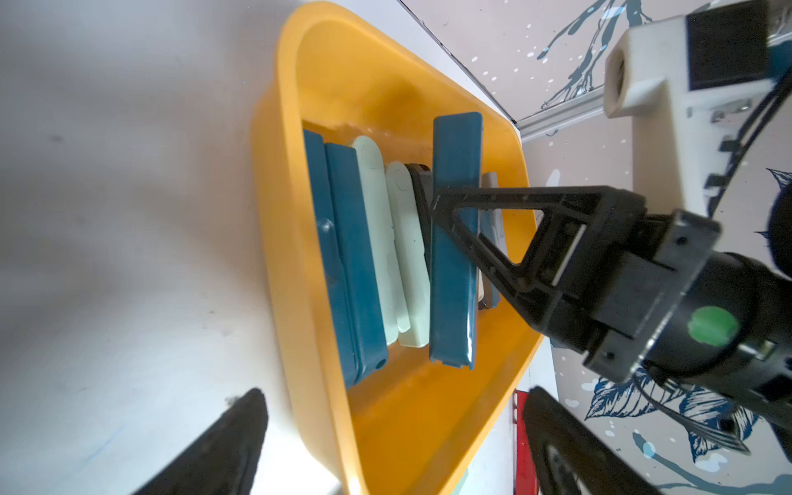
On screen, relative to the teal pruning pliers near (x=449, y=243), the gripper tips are lower.
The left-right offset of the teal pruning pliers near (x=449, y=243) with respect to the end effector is 0.032 m right.
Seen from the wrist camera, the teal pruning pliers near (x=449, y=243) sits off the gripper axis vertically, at 0.014 m up.
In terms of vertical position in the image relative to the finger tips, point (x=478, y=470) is further down.
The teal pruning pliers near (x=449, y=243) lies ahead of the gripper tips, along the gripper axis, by 0.081 m.
